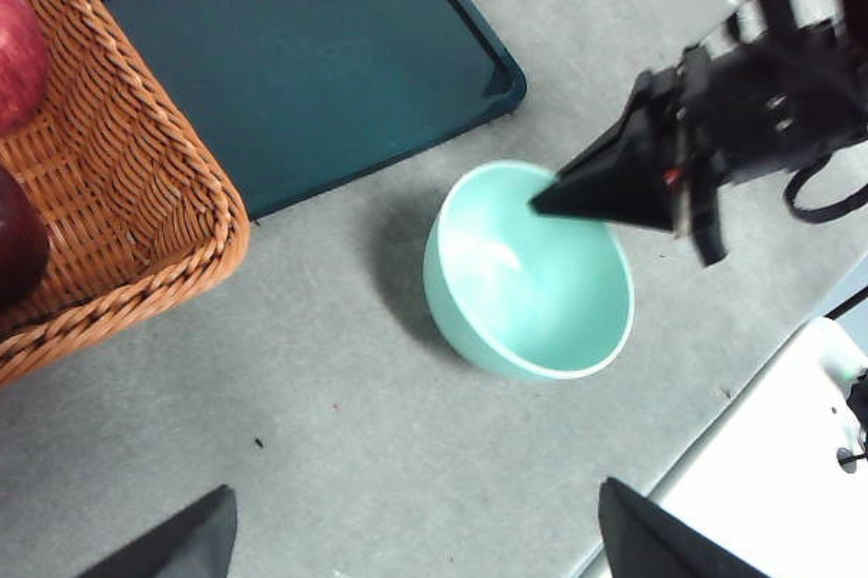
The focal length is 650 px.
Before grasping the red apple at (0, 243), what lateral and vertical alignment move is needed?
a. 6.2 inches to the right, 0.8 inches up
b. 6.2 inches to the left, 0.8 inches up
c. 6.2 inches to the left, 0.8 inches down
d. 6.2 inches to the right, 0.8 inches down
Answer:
b.
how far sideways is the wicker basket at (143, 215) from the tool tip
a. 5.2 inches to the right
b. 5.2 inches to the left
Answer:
b.
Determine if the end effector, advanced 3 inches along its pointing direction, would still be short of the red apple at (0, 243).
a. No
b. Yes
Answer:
b.
